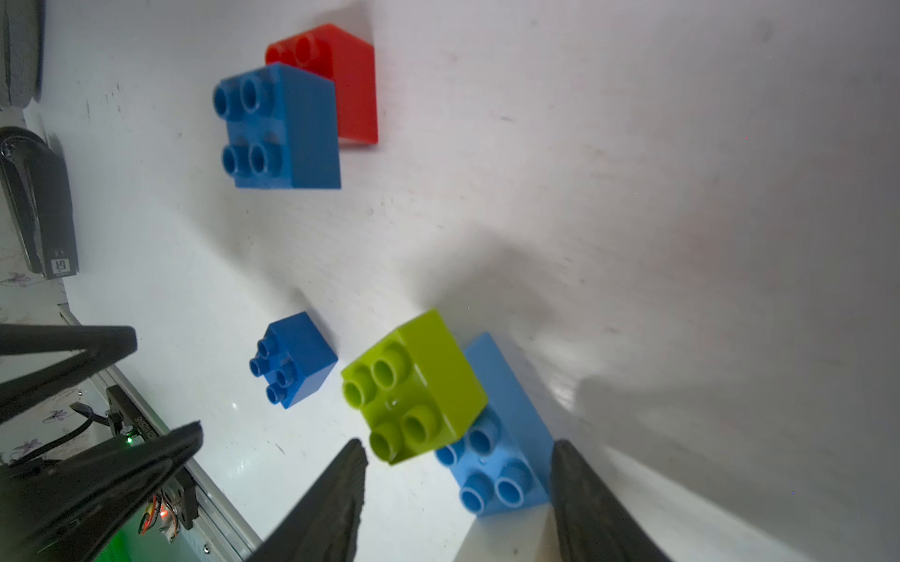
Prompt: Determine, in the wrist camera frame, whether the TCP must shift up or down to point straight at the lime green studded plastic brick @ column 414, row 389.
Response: Shift up.

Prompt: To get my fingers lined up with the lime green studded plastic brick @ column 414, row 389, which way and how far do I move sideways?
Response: About 1.0cm left.

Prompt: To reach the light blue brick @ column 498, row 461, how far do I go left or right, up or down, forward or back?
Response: Move 1.4cm right, 0.1cm down and 0.0cm forward.

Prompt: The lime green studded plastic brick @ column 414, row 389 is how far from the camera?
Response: Maybe 8.6cm.

